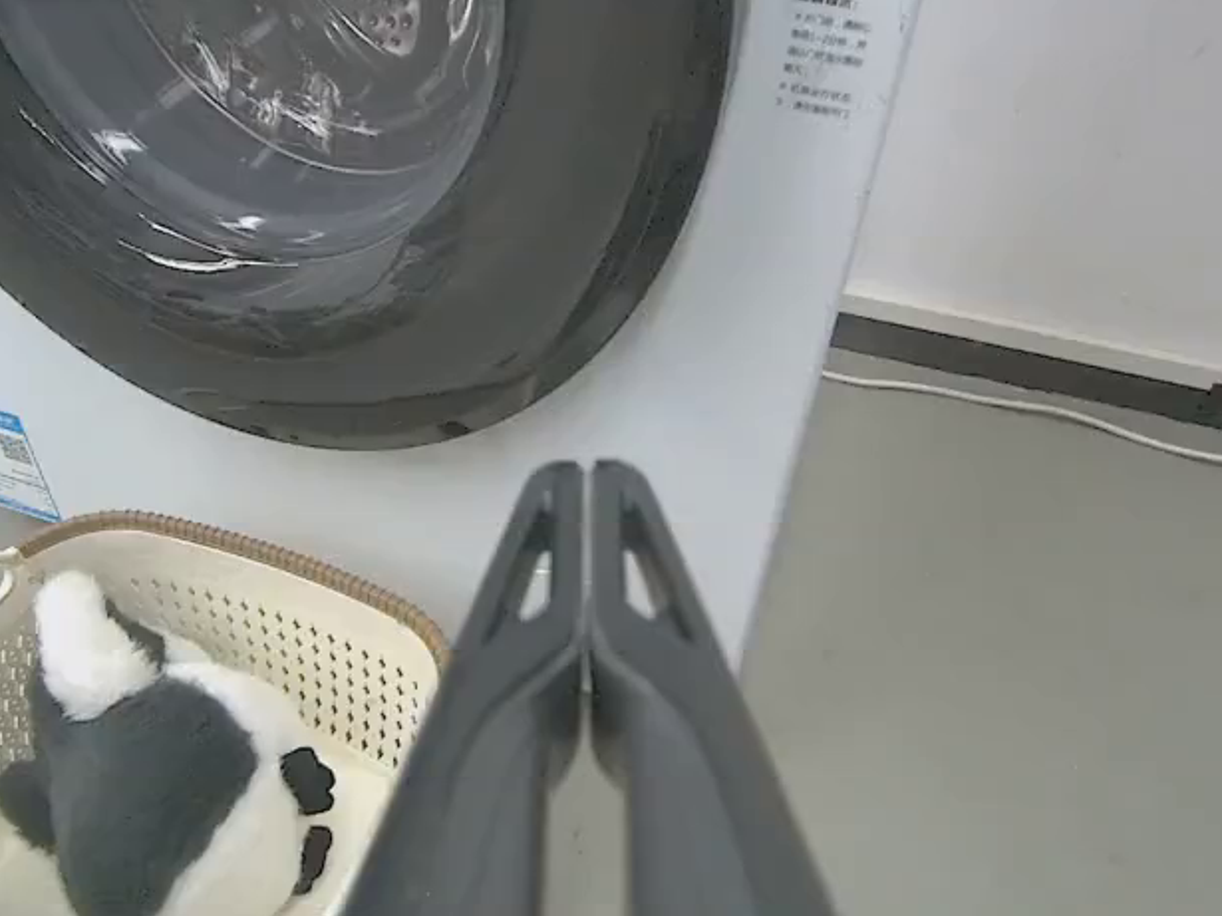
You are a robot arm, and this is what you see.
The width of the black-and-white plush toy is 191 mm.
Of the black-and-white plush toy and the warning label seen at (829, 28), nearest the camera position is the warning label.
